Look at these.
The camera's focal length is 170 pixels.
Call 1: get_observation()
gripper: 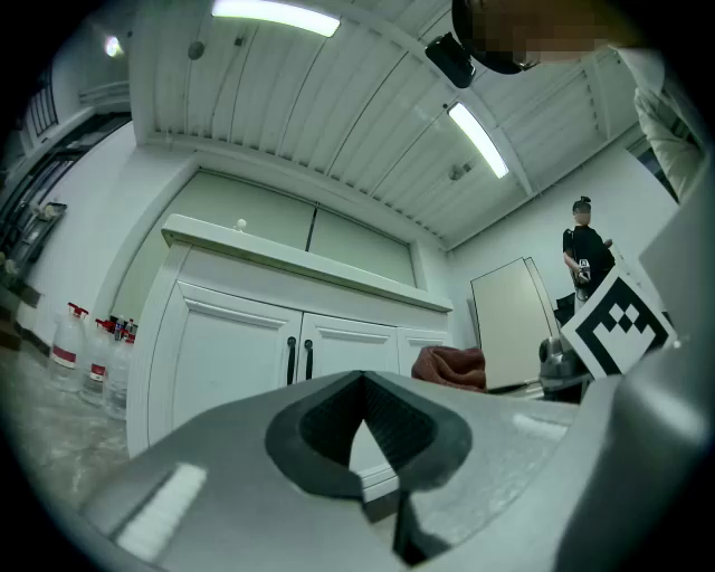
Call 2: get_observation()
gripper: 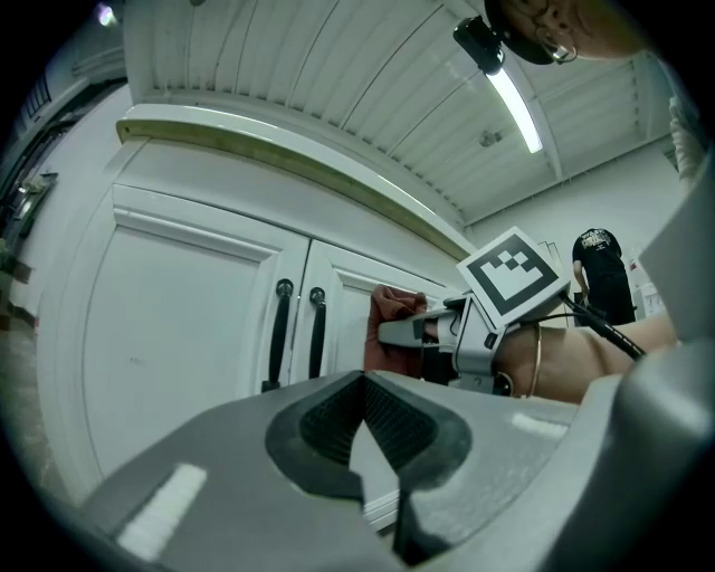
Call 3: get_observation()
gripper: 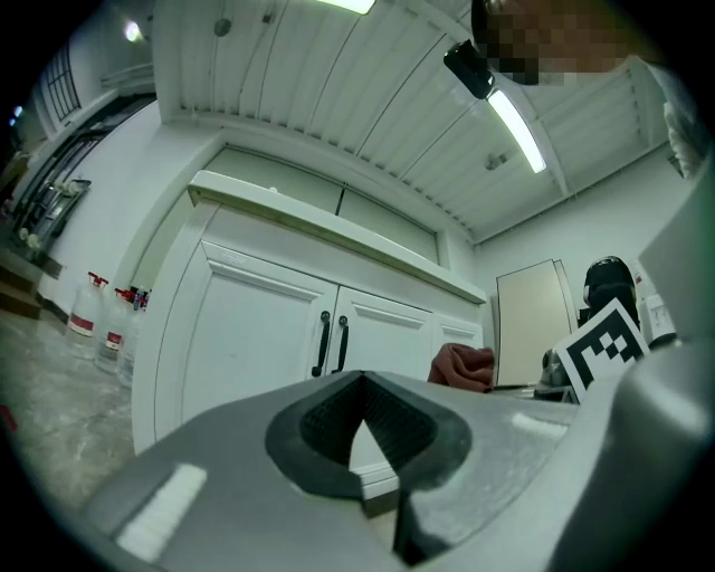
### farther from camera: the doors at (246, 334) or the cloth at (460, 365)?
the doors

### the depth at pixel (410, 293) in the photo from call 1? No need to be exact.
2ft

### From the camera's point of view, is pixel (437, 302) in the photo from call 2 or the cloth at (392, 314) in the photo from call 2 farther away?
pixel (437, 302) in the photo from call 2

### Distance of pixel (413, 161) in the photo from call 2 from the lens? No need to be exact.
6ft

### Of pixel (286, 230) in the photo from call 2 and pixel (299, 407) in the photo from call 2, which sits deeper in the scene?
pixel (286, 230) in the photo from call 2

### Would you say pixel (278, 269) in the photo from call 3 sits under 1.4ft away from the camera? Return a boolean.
true

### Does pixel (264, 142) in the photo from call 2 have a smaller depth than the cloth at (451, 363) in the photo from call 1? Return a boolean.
false

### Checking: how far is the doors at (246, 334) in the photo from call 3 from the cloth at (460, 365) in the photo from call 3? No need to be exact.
1ft

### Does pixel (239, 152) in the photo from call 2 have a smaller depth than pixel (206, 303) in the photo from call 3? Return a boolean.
true

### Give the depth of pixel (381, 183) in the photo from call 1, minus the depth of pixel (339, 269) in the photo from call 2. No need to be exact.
7ft

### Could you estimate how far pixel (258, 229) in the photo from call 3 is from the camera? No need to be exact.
1ft

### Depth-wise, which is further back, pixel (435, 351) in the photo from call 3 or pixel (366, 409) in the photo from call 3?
pixel (435, 351) in the photo from call 3

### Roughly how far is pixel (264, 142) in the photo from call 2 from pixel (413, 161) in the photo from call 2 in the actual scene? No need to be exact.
8ft

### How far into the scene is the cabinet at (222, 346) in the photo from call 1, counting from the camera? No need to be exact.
1ft

